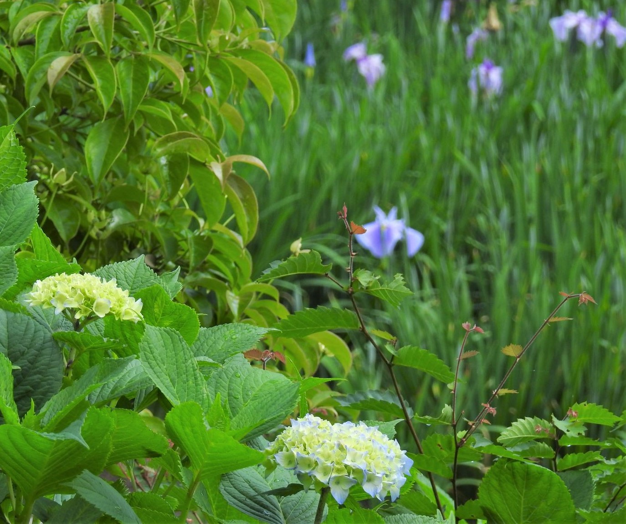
[INFO] nearer of the slender twig at <378, 349> and the serrated green leaf at <207, 443>: serrated green leaf
[INFO] the blue-tinged hydrangea floret at <342, 457>/the spot at pixel <189, 143> farther from lens: spot at pixel <189, 143>
[INFO] Euclidean distance the serrated green leaf at <207, 443> to the slender twig at <378, 349> (m): 0.4
[INFO] camera range to the spot at pixel <192, 424> (m): 1.2
